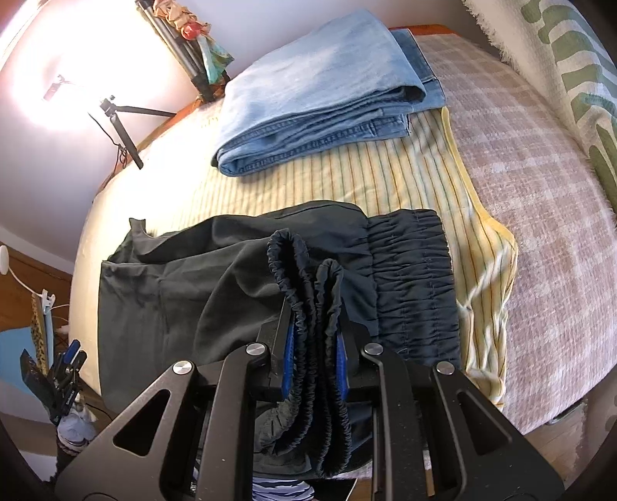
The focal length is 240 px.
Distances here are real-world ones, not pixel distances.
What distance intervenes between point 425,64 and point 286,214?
9.43 inches

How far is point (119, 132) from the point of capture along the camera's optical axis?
357mm

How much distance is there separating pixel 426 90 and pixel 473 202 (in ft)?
0.43

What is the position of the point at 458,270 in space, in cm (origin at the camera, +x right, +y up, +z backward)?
(10.9, -1.7, -14.7)

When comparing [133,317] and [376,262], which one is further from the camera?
[133,317]

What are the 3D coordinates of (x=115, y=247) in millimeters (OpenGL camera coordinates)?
(-366, -3, -345)

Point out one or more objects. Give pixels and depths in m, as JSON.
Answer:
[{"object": "gathered waistband", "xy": [412, 277], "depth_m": 0.128}, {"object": "dark pants", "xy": [193, 284], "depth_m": 0.203}, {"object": "striped sheet", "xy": [386, 174], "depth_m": 0.197}]

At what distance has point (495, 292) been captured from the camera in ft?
0.42

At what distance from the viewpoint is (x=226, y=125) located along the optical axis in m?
0.25

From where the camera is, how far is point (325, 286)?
112mm

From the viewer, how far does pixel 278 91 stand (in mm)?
234

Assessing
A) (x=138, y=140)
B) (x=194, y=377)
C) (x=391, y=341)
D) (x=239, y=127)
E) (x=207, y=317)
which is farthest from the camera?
(x=138, y=140)

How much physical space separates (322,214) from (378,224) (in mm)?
38

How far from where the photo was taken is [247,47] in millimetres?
353

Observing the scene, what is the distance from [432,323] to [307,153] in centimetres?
19.3

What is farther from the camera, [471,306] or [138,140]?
[138,140]

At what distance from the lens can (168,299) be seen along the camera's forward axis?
0.716 ft

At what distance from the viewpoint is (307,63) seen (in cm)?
23.3
